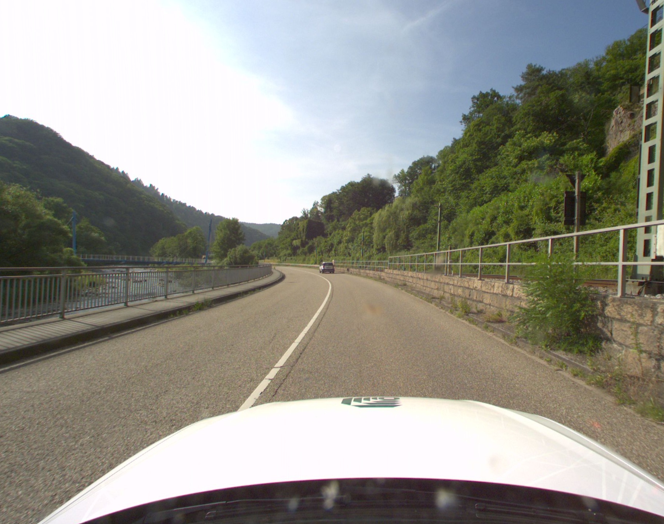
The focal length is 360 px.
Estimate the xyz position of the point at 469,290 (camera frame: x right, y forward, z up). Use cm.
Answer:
(449, 1114, -92)

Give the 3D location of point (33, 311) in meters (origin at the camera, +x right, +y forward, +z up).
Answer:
(-6.35, 8.33, -1.05)

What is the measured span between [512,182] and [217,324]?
137 feet

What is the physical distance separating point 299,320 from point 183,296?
7188 mm

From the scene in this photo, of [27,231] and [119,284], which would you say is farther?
[27,231]

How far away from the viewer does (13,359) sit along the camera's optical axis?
6.13 m

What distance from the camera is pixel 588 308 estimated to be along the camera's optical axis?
5.38 m

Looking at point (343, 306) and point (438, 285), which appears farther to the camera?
point (438, 285)

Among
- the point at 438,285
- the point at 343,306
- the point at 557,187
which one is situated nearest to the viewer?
the point at 343,306

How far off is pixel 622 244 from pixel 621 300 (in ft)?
2.88

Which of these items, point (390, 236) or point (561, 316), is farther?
point (390, 236)

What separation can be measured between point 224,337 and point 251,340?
677 mm

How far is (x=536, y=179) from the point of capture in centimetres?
3112

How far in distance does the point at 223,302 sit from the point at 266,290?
281 inches

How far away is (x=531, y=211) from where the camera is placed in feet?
87.5

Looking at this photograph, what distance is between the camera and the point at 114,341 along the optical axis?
741 cm

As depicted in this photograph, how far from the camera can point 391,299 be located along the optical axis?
48.5 feet

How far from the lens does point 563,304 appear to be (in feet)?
17.6

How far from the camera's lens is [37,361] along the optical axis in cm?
596

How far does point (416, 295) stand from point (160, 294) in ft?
34.2

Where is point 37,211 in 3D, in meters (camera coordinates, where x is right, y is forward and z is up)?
(-46.63, 62.08, 8.02)

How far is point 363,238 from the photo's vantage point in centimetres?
6996

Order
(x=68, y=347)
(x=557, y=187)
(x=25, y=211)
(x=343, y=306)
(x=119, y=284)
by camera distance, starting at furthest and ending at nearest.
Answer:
(x=25, y=211), (x=557, y=187), (x=343, y=306), (x=119, y=284), (x=68, y=347)
